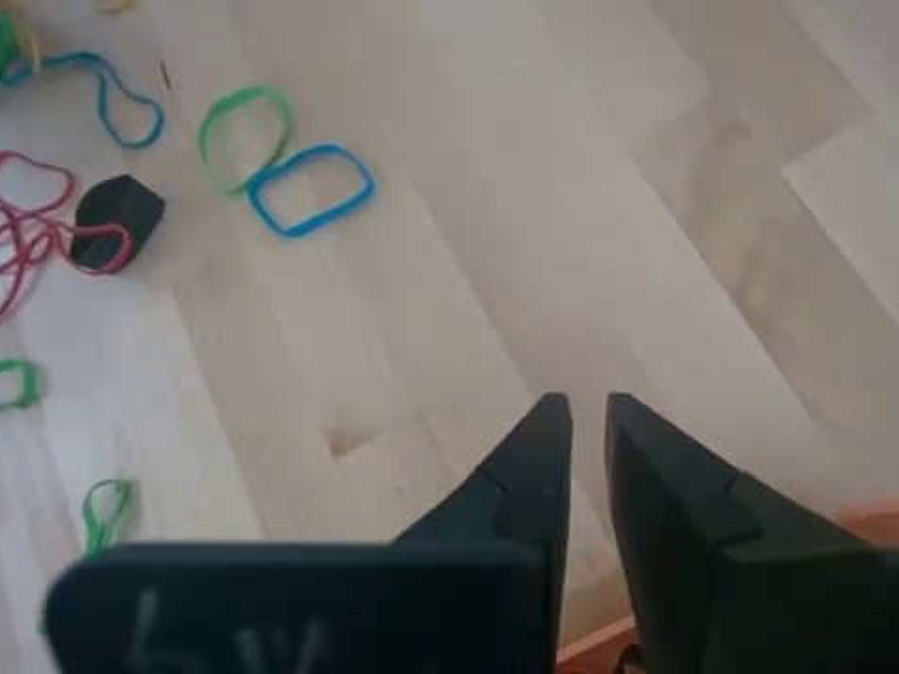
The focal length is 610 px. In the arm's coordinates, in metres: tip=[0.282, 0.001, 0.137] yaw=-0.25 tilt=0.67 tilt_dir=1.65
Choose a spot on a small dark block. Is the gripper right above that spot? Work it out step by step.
Small dark block: at (120, 203)
Spot straight below the gripper: (641, 472)
Error right in the image ≈ -0.259 m
Error up in the image ≈ 0.136 m
Image right, in the arm's axes = (cos(yaw), sin(yaw)) = (cos(-0.25), sin(-0.25)) = (0.969, -0.247)
Image up, in the arm's axes = (-sin(yaw), cos(yaw)) = (0.247, 0.969)
Move = error right × image right + error up × image up = -0.259 × (0.969, -0.247) + 0.136 × (0.247, 0.969) = (-0.217, 0.196) m
Target = tip + move = (0.282, 0.001) + (-0.217, 0.196) = (0.065, 0.197) m
Distance to move = √((-0.217)² + 0.196²) = 0.292 m
Lined up (within 0.02 m)? 0.292 ≥ 0.02, so no
